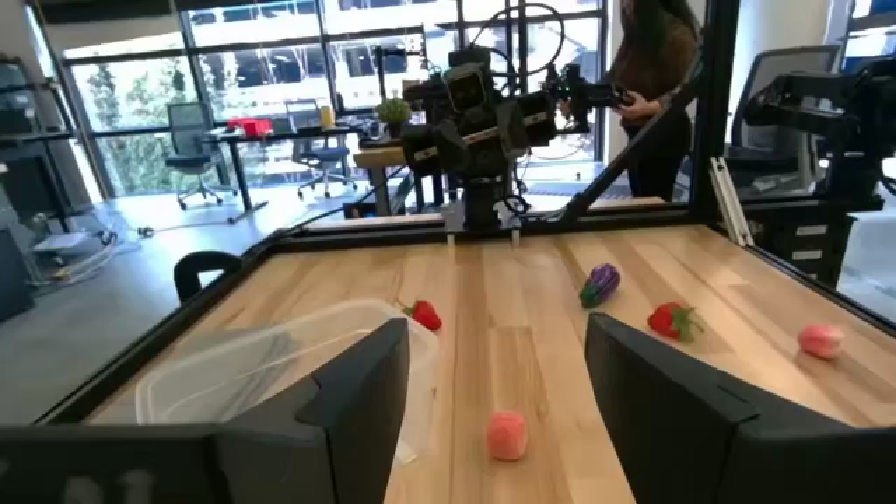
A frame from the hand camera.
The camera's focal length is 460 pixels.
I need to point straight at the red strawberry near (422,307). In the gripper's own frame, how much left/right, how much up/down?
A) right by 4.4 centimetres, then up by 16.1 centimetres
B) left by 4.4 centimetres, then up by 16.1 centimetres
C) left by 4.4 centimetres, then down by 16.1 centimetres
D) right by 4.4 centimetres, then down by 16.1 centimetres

C

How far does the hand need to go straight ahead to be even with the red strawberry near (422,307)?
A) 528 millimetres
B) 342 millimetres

B

